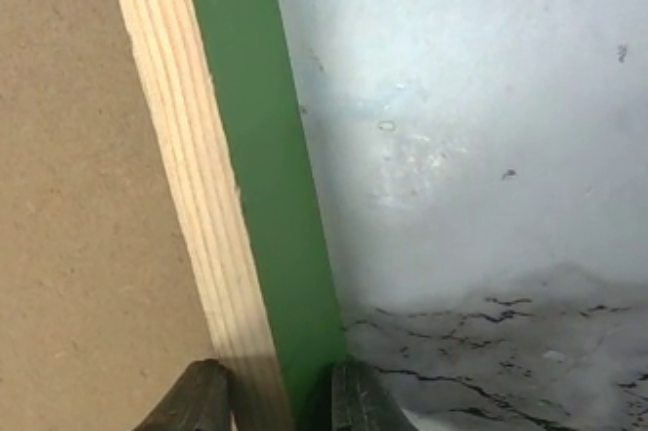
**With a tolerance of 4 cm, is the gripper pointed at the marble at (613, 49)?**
no

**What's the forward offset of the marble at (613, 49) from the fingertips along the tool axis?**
~0.6 cm

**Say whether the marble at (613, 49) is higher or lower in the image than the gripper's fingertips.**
higher

